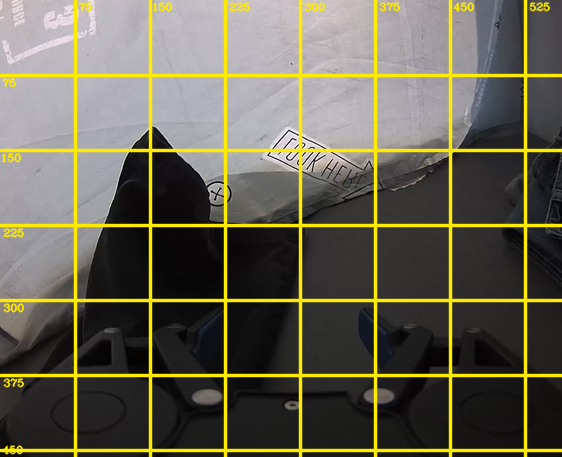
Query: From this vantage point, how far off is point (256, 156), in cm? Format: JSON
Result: {"value_cm": 28.1}
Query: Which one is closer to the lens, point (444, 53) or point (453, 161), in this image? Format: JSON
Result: {"value": "point (444, 53)"}
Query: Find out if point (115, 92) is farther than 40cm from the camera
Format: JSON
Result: {"value": false}
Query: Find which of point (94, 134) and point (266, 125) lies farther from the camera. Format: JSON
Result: {"value": "point (266, 125)"}
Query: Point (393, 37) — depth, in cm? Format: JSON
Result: {"value_cm": 23.5}
